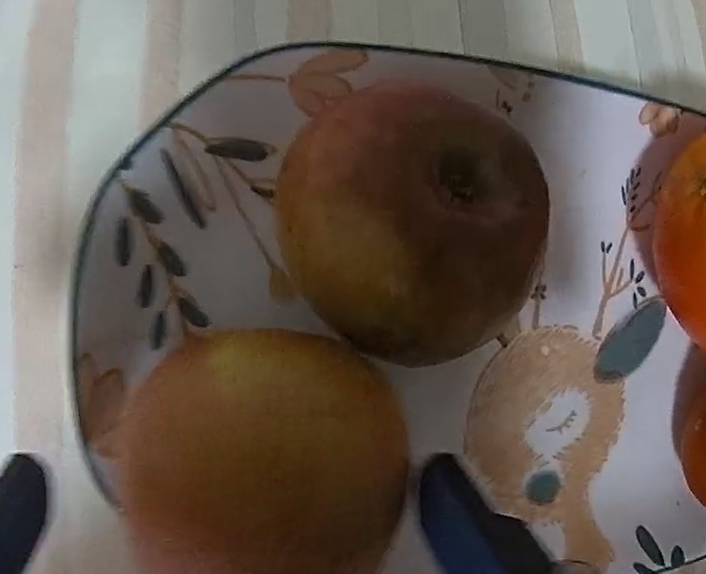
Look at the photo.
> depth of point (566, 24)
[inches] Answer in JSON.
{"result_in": 7.2}
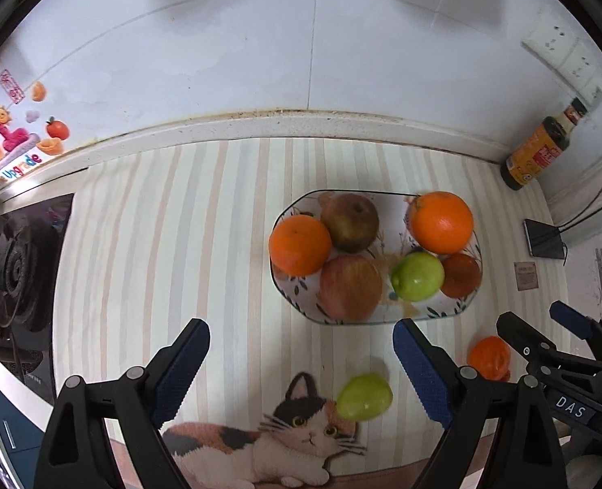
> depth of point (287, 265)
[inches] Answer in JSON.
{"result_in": 9.2}
